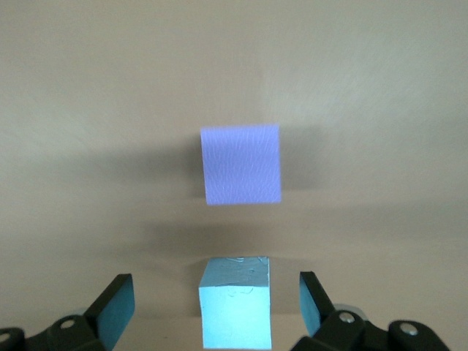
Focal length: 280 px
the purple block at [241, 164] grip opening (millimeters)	61
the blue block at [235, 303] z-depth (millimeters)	232
